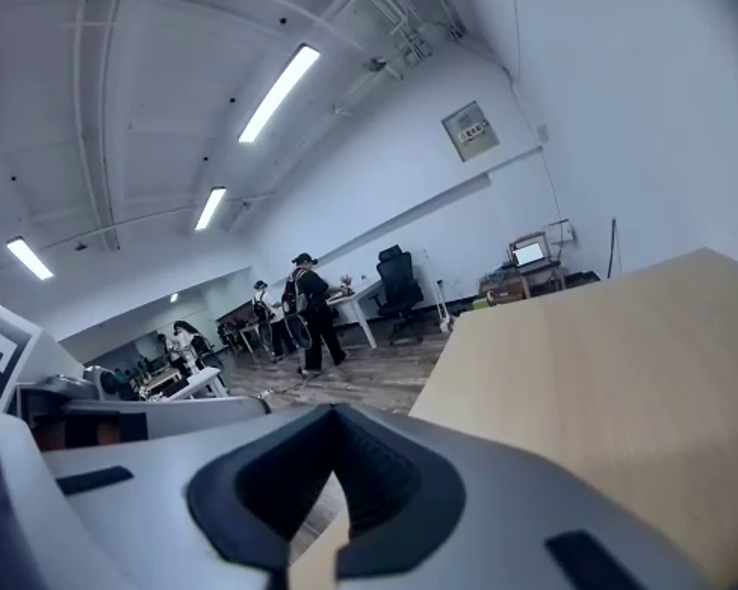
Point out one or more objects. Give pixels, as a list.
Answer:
- table (599, 354)

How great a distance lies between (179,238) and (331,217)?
350.5 cm

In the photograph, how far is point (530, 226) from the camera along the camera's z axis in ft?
7.593

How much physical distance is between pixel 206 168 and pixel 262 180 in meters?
1.063

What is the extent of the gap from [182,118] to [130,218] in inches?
91.11

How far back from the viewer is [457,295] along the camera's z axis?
10.327 ft

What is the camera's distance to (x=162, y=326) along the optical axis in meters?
4.142

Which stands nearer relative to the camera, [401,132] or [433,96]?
[433,96]

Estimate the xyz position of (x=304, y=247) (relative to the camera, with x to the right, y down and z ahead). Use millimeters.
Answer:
(-1215, -923, 4199)

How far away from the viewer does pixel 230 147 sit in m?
2.286

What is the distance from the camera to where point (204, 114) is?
1.813 meters

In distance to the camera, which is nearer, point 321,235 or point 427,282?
point 427,282

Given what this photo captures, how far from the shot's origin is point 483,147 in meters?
2.233

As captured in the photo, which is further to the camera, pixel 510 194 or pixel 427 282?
pixel 427 282

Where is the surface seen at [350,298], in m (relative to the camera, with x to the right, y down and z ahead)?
(-0.240, 0.049, 2.933)

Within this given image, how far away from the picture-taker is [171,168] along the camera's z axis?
2314mm

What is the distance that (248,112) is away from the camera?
6.405ft

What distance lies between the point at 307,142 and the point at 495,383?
3.720 metres
